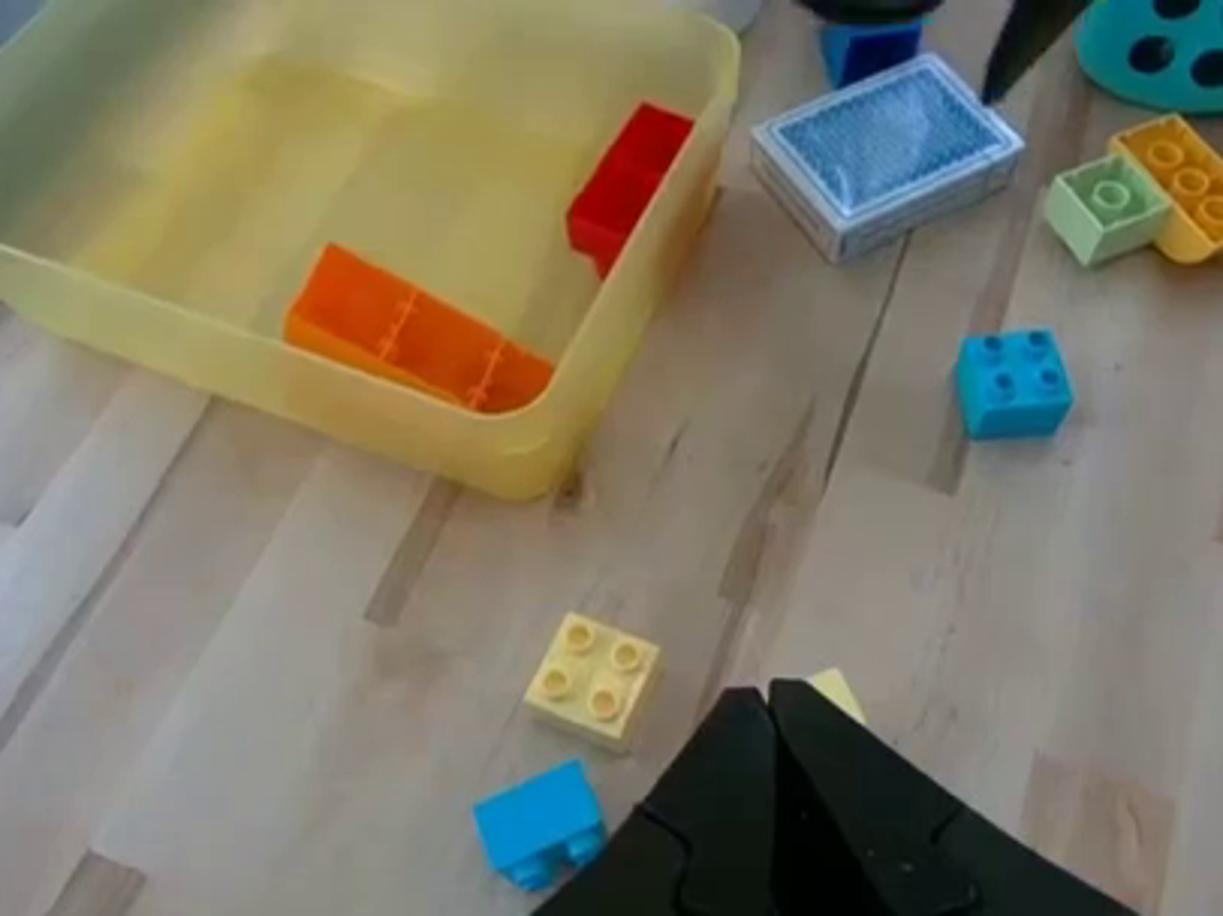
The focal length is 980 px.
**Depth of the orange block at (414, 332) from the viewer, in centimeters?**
Roughly 31.7 centimetres.

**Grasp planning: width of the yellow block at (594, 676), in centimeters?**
Roughly 3.2 centimetres.

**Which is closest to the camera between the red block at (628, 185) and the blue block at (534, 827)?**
The blue block.

